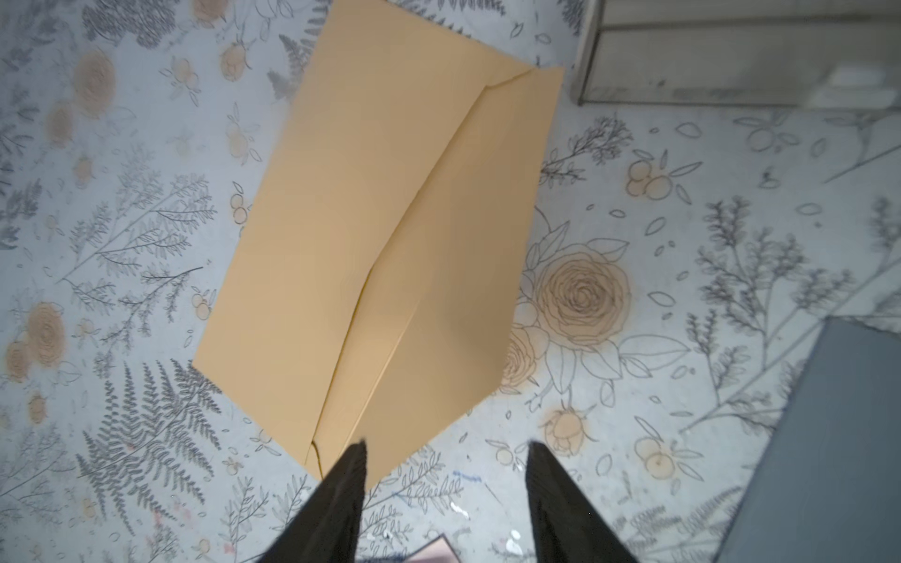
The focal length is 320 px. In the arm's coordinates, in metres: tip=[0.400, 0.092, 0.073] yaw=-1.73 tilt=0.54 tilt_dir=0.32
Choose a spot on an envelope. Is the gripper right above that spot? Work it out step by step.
Envelope: at (358, 331)
Where the gripper would land: (479, 398)
Gap right in the picture ~ -0.063 m
Gap up in the picture ~ 0.027 m
Picture right, in the arm's axes = (cos(yaw), sin(yaw)) = (cos(-1.73), sin(-1.73)) = (-0.159, -0.987)
Picture up, in the arm's axes = (-sin(yaw), cos(yaw)) = (0.987, -0.159)
Move = gap right * picture right + gap up * picture up = -0.063 * (-0.159, -0.987) + 0.027 * (0.987, -0.159) = (0.037, 0.058) m
New position = tip + move = (0.400, 0.092) + (0.037, 0.058) = (0.437, 0.150) m
Distance to move = sqrt(0.037**2 + 0.058**2) = 0.069 m
Lined up (within 0.02 m)? 0.069 >= 0.02, so no
